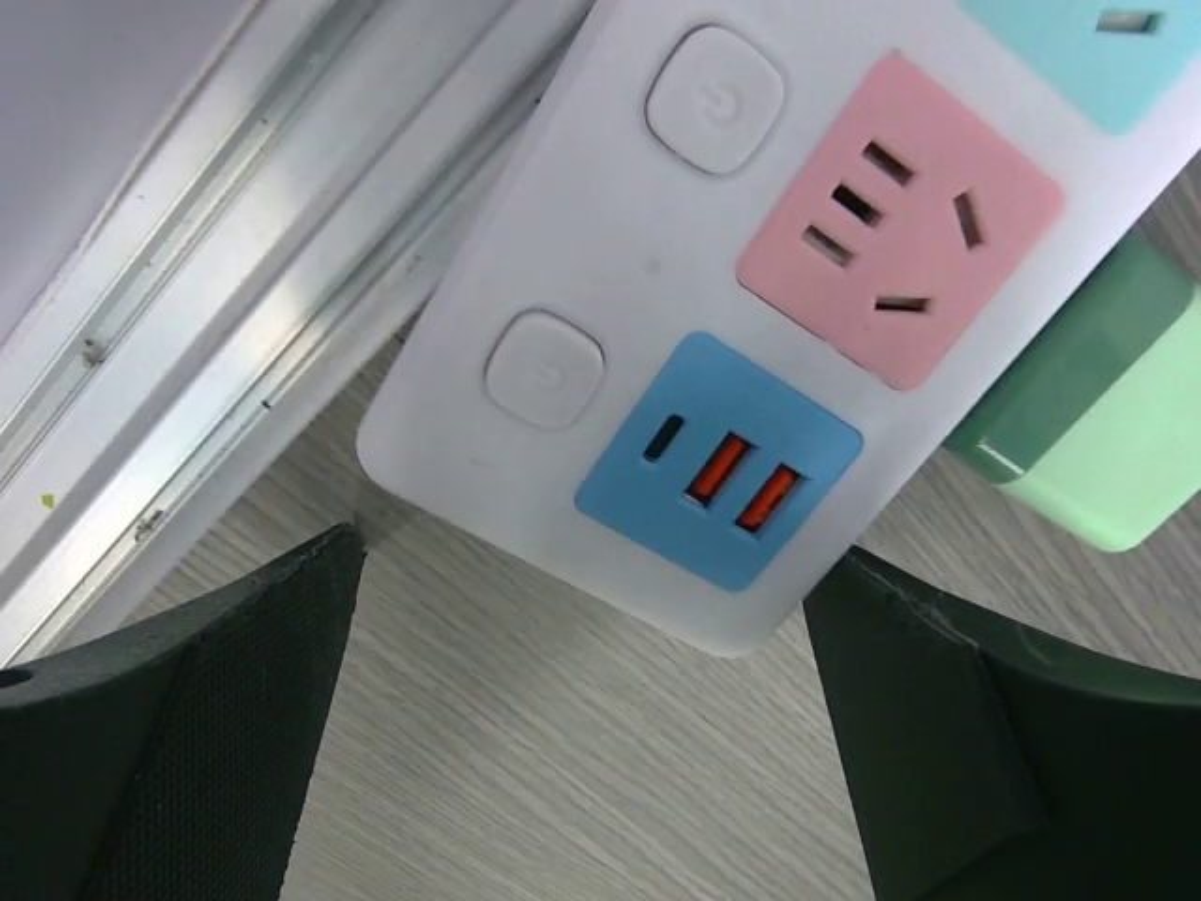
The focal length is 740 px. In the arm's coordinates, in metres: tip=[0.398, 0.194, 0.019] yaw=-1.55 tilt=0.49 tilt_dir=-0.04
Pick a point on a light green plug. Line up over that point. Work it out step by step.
Light green plug: at (1098, 423)
Spot straight below the gripper: (585, 531)
Offset right in the picture ≈ 0.080 m
Offset up in the picture ≈ 0.034 m
Picture right, in the arm's axes = (cos(yaw), sin(yaw)) = (cos(-1.55), sin(-1.55)) = (0.021, -1.000)
Picture up, in the arm's axes = (-sin(yaw), cos(yaw)) = (1.000, 0.021)
Move = offset right * picture right + offset up * picture up = 0.080 * (0.021, -1.000) + 0.034 * (1.000, 0.021) = (0.036, -0.079) m
Target = tip + move = (0.398, 0.194) + (0.036, -0.079) = (0.434, 0.115) m
Length of the move = sqrt(0.036^2 + (-0.079)^2) = 0.087 m
Lined up before the move (within 0.02 m)? 0.087 >= 0.02, so no
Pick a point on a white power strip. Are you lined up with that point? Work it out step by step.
White power strip: at (620, 320)
Spot straight below the gripper: (585, 531)
Offset right in the picture ≈ 0.004 m
Offset up in the picture ≈ 0.052 m
Picture right, in the arm's axes = (cos(yaw), sin(yaw)) = (cos(-1.55), sin(-1.55)) = (0.021, -1.000)
Picture up, in the arm's axes = (-sin(yaw), cos(yaw)) = (1.000, 0.021)
Move = offset right * picture right + offset up * picture up = 0.004 * (0.021, -1.000) + 0.052 * (1.000, 0.021) = (0.052, -0.003) m
Target = tip + move = (0.398, 0.194) + (0.052, -0.003) = (0.450, 0.191) m
Length of the move = sqrt(0.052^2 + (-0.003)^2) = 0.052 m
Lined up (within 0.02 m)? 0.052 >= 0.02, so no
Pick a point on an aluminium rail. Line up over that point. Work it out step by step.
Aluminium rail: at (209, 359)
Spot straight below the gripper: (585, 531)
Offset right in the picture ≈ -0.070 m
Offset up in the picture ≈ 0.037 m
Picture right, in the arm's axes = (cos(yaw), sin(yaw)) = (cos(-1.55), sin(-1.55)) = (0.021, -1.000)
Picture up, in the arm's axes = (-sin(yaw), cos(yaw)) = (1.000, 0.021)
Move = offset right * picture right + offset up * picture up = -0.070 * (0.021, -1.000) + 0.037 * (1.000, 0.021) = (0.036, 0.071) m
Target = tip + move = (0.398, 0.194) + (0.036, 0.071) = (0.434, 0.265) m
Length of the move = sqrt(0.036^2 + 0.071^2) = 0.080 m
Lined up before the move (within 0.02 m)? 0.080 >= 0.02, so no
